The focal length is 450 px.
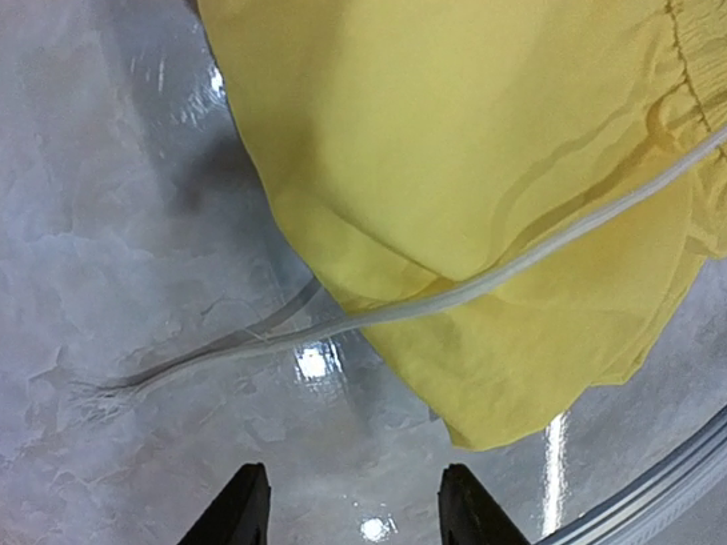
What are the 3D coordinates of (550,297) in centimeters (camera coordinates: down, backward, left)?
(1.0, -15.9, -6.9)

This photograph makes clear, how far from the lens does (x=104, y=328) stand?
0.16 meters

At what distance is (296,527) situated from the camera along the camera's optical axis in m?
0.22

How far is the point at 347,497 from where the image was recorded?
22.1cm

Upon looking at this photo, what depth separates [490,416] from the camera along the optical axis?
16.8 cm

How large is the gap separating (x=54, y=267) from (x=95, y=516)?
13.7 cm

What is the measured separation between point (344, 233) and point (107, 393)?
12.7 cm

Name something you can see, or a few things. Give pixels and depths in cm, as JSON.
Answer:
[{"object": "white drawstring", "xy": [330, 327], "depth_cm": 18.2}]

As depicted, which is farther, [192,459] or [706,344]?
[706,344]

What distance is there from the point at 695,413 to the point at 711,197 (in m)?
0.24

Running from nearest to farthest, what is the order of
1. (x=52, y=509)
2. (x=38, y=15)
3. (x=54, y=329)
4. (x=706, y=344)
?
(x=38, y=15), (x=54, y=329), (x=52, y=509), (x=706, y=344)

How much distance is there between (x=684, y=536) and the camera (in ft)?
1.36

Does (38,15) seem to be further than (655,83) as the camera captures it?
No

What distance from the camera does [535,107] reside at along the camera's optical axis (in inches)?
5.68

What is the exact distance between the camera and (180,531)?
20.1cm

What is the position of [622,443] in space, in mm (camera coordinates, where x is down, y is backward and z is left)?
(127, -281, -190)

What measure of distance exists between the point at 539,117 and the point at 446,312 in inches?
3.03

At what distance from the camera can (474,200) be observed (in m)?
0.14
